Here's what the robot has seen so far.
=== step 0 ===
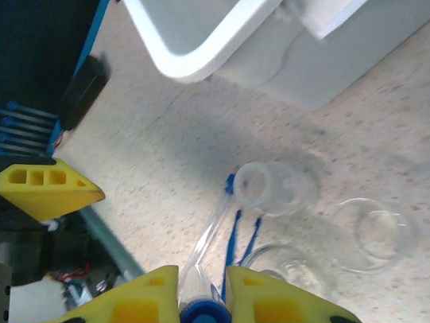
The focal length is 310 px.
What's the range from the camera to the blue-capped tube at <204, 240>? 356 millimeters
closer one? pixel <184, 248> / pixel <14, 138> Pixel <184, 248>
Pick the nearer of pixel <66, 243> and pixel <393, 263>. Pixel <393, 263>
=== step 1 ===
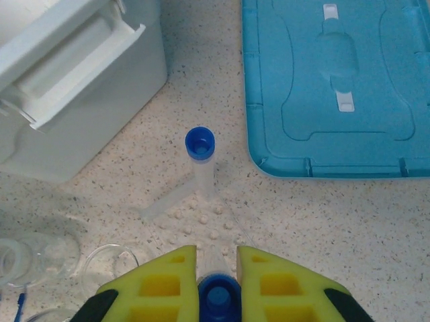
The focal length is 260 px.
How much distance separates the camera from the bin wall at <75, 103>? 164 millimeters
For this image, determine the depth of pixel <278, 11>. 358 millimeters
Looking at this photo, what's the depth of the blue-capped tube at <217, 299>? 73 millimeters
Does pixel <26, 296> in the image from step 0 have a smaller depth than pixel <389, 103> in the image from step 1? No
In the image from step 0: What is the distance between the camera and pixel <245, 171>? 244 millimeters
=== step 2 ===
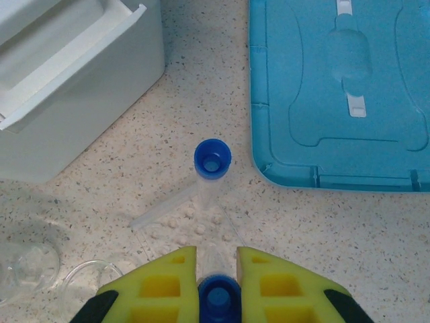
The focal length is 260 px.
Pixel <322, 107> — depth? 292 millimeters
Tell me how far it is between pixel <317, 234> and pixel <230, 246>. 88 millimeters
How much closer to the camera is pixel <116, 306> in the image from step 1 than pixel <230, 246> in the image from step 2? 196 millimeters
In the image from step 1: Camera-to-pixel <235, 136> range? 310 millimeters
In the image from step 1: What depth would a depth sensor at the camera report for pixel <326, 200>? 287 millimeters
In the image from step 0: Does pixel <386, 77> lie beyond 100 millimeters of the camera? Yes
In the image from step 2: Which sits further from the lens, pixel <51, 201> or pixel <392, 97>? Pixel <392, 97>
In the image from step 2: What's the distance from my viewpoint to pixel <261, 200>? 267 millimeters
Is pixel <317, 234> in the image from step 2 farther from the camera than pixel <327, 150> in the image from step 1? No
